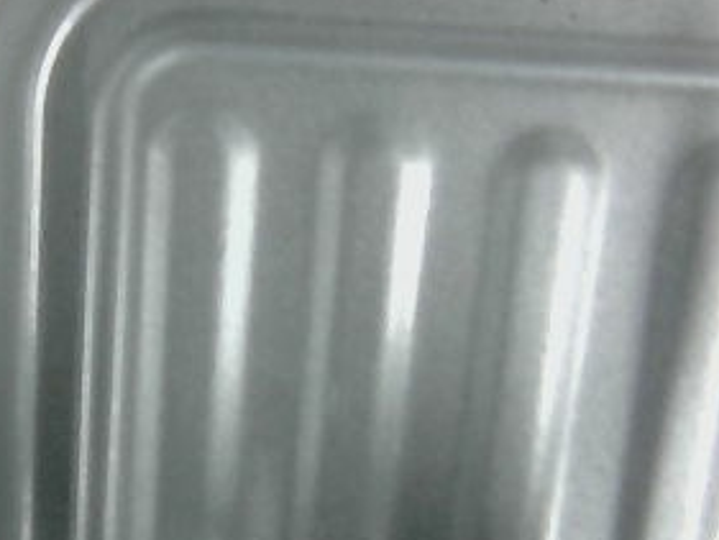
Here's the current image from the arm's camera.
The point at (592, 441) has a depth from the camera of 6 inches.
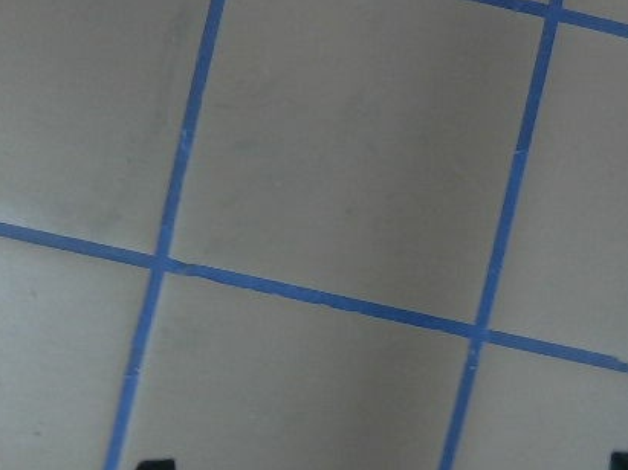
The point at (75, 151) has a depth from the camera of 20 inches.
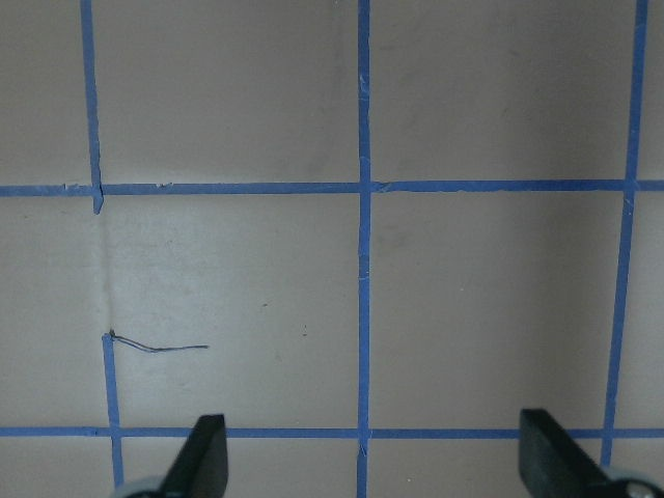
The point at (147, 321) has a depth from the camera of 18 inches.
